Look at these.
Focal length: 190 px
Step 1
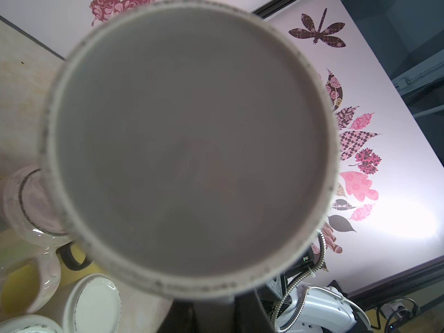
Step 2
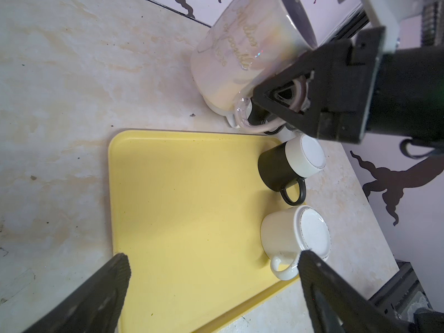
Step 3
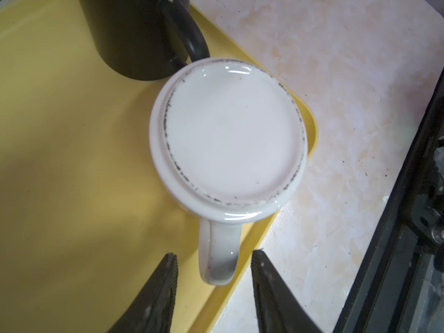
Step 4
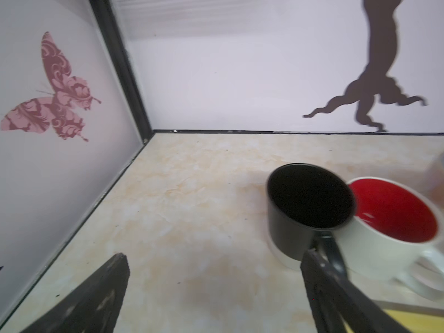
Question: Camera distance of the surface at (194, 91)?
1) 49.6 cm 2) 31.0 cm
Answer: 1

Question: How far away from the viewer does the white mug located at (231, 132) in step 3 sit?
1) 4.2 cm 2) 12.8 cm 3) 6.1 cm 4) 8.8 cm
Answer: 4

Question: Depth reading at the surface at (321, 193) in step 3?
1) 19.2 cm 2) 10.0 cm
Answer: 1

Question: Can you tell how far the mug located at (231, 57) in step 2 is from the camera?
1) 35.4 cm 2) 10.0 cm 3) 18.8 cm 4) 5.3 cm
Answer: 3

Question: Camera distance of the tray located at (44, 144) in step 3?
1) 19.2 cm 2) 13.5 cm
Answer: 2

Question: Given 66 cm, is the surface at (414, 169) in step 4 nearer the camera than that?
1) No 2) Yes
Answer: 2

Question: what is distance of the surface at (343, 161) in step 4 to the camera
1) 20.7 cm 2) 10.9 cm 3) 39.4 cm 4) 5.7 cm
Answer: 3

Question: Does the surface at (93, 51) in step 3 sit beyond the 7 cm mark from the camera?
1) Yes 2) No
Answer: 1

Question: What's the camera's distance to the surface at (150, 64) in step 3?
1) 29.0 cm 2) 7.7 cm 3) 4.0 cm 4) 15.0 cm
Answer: 4

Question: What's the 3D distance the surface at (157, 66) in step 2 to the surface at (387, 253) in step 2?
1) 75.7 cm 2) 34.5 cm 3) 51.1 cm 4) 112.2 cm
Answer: 1

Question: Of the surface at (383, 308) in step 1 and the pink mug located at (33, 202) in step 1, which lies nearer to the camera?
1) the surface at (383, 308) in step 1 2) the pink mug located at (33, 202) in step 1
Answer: 2

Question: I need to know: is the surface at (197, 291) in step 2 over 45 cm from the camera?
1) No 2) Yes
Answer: 1

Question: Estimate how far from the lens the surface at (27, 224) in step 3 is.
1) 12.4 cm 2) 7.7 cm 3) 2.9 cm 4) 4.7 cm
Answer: 1

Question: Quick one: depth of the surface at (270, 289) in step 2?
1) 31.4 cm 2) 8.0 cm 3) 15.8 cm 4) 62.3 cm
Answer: 1

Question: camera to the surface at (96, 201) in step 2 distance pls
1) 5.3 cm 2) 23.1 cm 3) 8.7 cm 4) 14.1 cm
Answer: 2

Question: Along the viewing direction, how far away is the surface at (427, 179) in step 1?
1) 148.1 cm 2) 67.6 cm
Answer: 2

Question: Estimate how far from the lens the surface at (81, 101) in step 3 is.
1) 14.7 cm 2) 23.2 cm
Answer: 1

